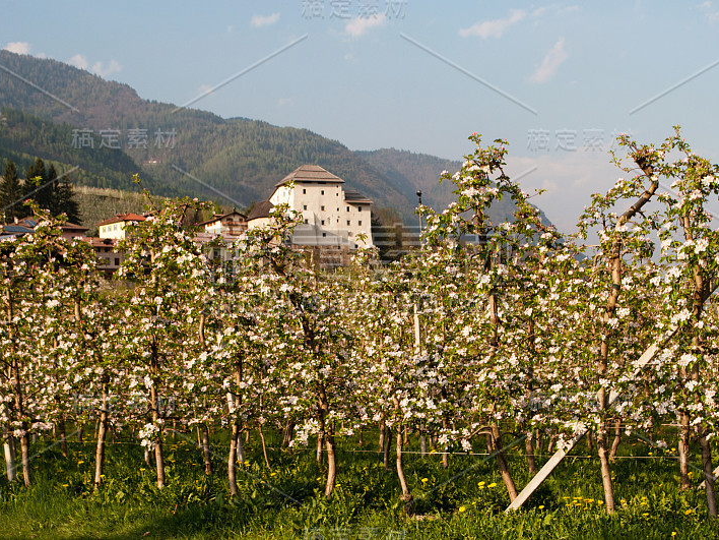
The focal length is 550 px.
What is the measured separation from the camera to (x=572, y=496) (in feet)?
33.3

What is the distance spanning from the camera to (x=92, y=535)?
9.80 metres

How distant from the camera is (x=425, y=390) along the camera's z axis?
9.24 meters

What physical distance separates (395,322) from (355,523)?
12.7 ft

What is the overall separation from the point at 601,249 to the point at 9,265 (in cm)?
1254

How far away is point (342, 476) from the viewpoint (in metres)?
11.6

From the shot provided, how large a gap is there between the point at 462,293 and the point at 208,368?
4.82 metres

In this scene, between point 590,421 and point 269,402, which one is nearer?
point 590,421

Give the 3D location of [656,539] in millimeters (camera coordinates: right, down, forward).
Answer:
(4226, 3830, 7933)

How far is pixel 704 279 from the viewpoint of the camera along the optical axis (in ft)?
26.3

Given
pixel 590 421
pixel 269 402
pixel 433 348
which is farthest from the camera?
pixel 269 402

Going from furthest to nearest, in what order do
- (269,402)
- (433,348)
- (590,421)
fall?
(269,402)
(433,348)
(590,421)

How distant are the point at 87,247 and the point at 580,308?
9494 mm

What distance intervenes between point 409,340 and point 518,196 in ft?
14.6

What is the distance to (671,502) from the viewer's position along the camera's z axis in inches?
382

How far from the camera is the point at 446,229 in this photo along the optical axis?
883 centimetres

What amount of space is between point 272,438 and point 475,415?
9.47 metres

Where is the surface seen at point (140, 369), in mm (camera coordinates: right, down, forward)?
(-4348, 1979, 10984)

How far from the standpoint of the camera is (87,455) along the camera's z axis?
14.8 m

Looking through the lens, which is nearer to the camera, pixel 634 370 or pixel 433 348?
pixel 634 370

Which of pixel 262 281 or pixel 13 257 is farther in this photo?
pixel 13 257

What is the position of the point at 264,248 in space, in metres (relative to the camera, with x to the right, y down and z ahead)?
(-1.68, -0.38, 9.77)

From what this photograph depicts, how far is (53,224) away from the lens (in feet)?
37.5
